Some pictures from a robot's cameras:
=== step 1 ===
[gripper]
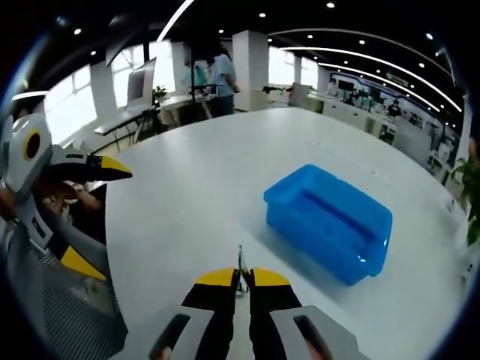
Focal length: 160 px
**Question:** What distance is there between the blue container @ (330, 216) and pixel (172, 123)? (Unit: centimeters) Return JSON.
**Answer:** {"answer_cm": 298.9}

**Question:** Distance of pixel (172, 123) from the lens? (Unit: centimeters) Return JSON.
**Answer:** {"answer_cm": 252.8}

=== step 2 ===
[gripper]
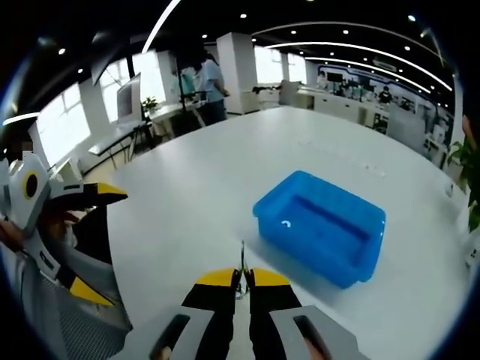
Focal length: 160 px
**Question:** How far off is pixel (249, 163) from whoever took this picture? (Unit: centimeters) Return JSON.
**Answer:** {"answer_cm": 39.0}

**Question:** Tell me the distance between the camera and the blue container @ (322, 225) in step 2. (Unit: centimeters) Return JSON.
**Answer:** {"answer_cm": 22.4}

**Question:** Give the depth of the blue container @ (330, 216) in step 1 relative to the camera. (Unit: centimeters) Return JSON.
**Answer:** {"answer_cm": 22.3}

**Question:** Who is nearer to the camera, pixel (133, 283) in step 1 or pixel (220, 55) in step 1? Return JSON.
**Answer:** {"answer": "pixel (133, 283) in step 1"}

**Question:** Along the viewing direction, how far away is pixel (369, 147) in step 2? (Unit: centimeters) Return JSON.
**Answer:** {"answer_cm": 44.0}

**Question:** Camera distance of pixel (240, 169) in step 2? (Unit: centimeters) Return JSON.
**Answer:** {"answer_cm": 37.2}

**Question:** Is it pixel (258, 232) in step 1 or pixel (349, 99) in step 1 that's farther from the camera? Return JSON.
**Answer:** {"answer": "pixel (349, 99) in step 1"}

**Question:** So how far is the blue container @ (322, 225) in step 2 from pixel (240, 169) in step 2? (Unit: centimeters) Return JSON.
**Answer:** {"answer_cm": 22.3}

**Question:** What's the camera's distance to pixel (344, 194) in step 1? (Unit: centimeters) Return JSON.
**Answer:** {"answer_cm": 21.4}

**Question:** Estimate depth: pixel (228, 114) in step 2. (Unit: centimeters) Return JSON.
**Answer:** {"answer_cm": 380.3}

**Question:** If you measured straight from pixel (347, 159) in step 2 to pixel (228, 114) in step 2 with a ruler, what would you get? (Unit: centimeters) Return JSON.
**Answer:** {"answer_cm": 398.3}

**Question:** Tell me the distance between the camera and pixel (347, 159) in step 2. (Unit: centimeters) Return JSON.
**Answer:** {"answer_cm": 37.4}

